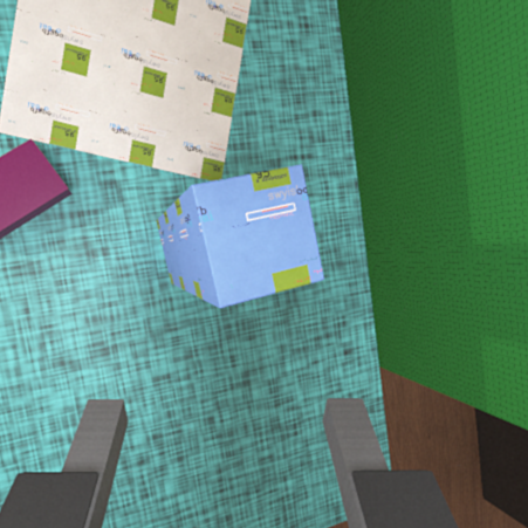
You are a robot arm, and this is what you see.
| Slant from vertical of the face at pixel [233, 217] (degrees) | 90 deg |
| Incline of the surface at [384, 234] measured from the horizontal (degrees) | 90 deg |
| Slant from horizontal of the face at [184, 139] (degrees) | 0 deg |
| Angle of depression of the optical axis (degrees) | 69 deg |
